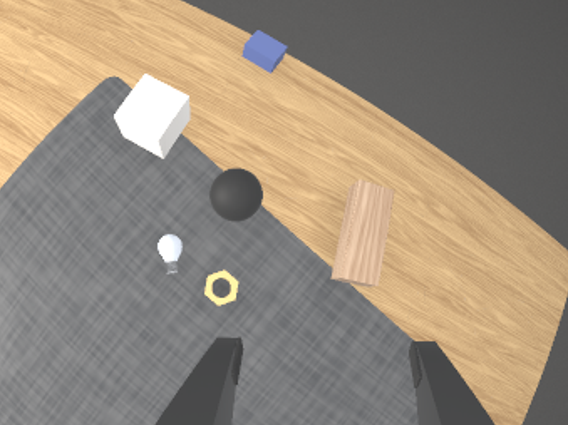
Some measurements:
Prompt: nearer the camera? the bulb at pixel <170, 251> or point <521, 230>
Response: bulb at pixel <170, 251>

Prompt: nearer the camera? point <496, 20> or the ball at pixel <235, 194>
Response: ball at pixel <235, 194>

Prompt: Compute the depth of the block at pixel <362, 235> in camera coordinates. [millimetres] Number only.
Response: 413

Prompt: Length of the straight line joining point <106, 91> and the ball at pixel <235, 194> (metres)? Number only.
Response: 0.214

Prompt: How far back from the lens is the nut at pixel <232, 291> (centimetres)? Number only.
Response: 39.5

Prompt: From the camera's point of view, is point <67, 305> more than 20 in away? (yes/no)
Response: no

